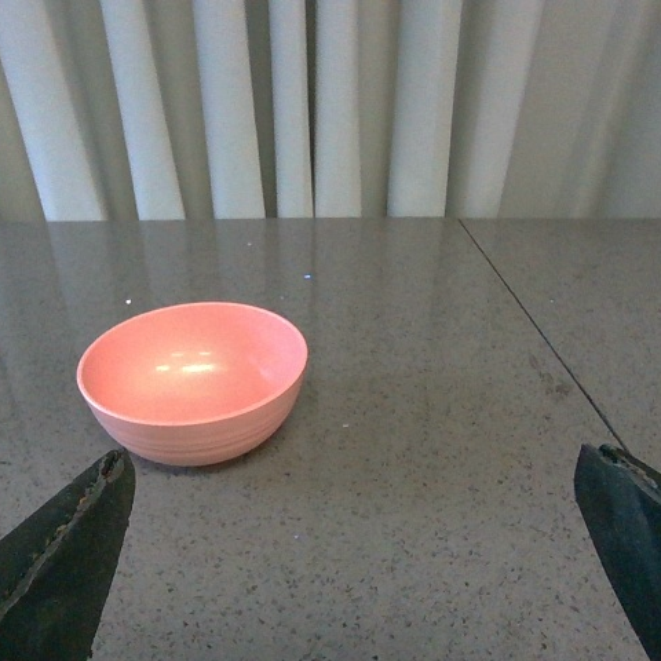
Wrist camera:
Tell me the sideways distance I'd have to cover to line up with the bowl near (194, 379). A rough figure will do. Tell me briefly.
Answer: Looks like 81 mm left.
Give the depth of the bowl relative to the camera. A rough figure will do. Tell me briefly.
Answer: 401 mm from the camera.
